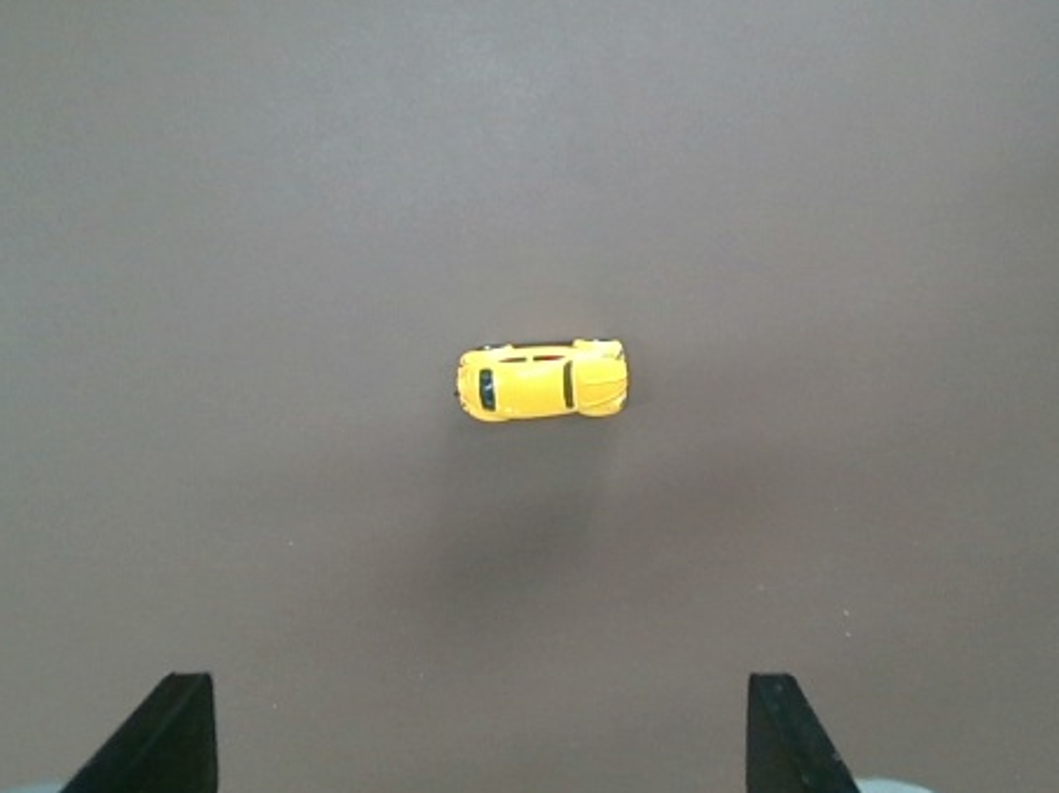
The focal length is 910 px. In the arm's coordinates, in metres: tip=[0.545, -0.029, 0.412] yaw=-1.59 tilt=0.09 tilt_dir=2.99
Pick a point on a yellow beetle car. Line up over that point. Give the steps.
Yellow beetle car: pixel (517, 380)
Where the gripper would land: (534, 331)
Error right in the picture ≈ -0.010 m
Error up in the picture ≈ -0.023 m
Picture right, in the arm's axes = (cos(yaw), sin(yaw)) = (cos(-1.59), sin(-1.59)) = (-0.019, -1.000)
Picture up, in the arm's axes = (-sin(yaw), cos(yaw)) = (1.000, -0.019)
Move = error right × picture right + error up × picture up = -0.010 × (-0.019, -1.000) + (-0.023) × (1.000, -0.019) = (-0.023, 0.010) m
Target = tip + move = (0.545, -0.029) + (-0.023, 0.010) = (0.522, -0.019) m
Distance to move = √((-0.023)² + 0.010²) = 0.025 m
Lined up already (within 0.02 m)? 0.025 ≥ 0.02, so no
